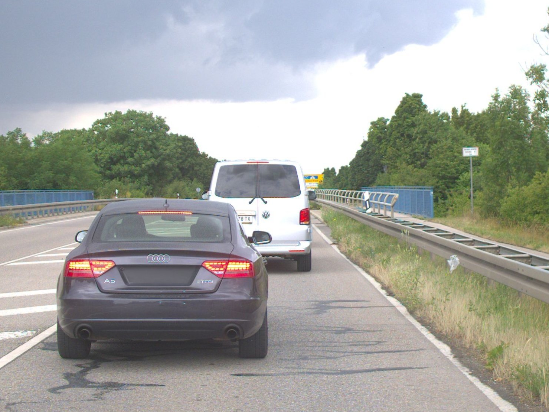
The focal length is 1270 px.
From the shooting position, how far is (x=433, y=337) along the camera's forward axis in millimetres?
12913

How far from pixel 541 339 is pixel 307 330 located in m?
3.42

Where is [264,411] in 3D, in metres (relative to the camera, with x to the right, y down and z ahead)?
(-0.07, 1.39, 8.67)

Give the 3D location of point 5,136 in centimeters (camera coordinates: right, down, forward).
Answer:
(-1599, -408, 7570)

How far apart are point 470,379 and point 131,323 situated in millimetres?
2748

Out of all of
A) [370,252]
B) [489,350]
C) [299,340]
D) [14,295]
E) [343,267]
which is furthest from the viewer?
[370,252]

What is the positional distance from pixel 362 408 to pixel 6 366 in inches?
137

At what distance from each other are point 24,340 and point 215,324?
10.4ft

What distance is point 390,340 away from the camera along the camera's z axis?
12.6m

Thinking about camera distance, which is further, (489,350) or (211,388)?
(489,350)

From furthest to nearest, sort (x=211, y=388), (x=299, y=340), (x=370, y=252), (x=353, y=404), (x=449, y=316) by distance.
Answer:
(x=370, y=252), (x=449, y=316), (x=299, y=340), (x=211, y=388), (x=353, y=404)

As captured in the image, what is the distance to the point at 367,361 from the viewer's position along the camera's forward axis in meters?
11.2

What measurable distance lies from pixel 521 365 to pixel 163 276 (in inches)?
116

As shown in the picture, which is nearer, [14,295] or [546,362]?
[546,362]

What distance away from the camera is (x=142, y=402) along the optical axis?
29.4 ft

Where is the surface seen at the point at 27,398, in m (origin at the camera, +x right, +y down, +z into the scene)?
(-1.75, 1.35, 9.05)

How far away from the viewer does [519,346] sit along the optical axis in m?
10.8

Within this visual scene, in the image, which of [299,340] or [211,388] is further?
[299,340]

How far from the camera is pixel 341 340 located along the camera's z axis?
12.7m

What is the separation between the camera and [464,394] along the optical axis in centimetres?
940

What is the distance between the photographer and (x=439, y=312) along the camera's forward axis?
574 inches

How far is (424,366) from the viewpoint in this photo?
10863 mm

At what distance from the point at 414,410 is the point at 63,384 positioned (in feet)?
9.46
